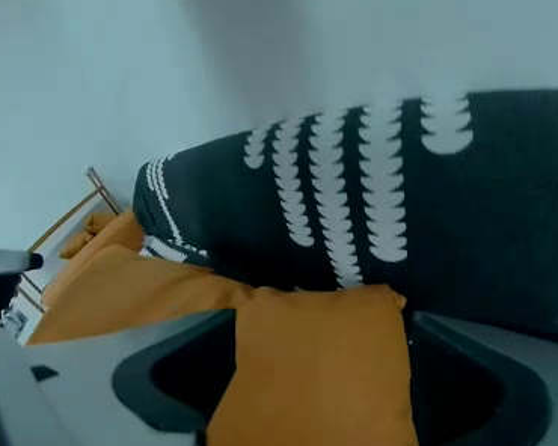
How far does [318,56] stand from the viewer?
22.3cm

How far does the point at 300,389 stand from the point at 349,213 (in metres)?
0.196

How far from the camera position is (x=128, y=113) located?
68.4 centimetres

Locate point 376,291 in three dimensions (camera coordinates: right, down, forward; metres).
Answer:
(0.120, 0.089, 0.265)

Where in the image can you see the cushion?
(315, 431)

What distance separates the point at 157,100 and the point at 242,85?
32.4 cm

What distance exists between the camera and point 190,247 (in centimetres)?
76.1

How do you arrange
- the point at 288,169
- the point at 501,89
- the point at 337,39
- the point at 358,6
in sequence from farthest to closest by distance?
1. the point at 288,169
2. the point at 337,39
3. the point at 358,6
4. the point at 501,89

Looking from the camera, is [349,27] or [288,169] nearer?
[349,27]

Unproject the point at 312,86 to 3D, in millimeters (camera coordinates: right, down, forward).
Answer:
(37, -170, 254)

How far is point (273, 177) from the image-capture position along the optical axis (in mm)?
331

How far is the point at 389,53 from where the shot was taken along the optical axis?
0.175m

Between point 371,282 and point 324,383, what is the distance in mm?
152

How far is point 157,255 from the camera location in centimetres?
85.3

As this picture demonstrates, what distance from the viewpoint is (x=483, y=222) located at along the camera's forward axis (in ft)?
0.520

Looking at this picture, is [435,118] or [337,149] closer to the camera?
[435,118]

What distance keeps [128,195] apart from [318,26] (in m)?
1.379

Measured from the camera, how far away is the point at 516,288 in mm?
152
